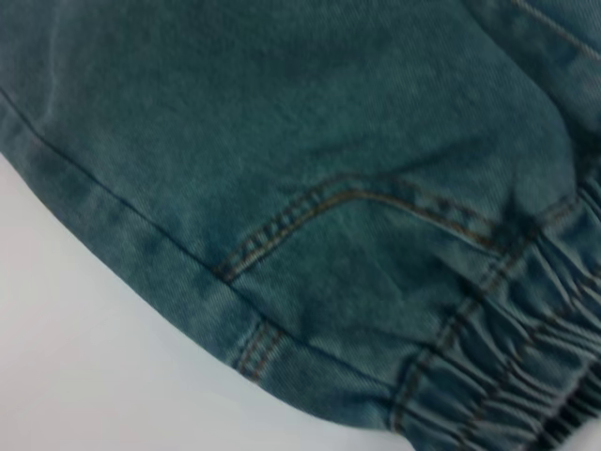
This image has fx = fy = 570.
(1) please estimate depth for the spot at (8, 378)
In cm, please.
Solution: 24.4cm
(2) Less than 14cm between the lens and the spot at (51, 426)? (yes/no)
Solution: No
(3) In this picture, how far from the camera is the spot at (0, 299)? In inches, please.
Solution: 9.8in
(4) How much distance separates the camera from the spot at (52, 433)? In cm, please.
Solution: 23.5cm
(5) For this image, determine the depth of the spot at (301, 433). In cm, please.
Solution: 21.3cm
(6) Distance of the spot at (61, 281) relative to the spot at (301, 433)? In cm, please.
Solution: 12.0cm
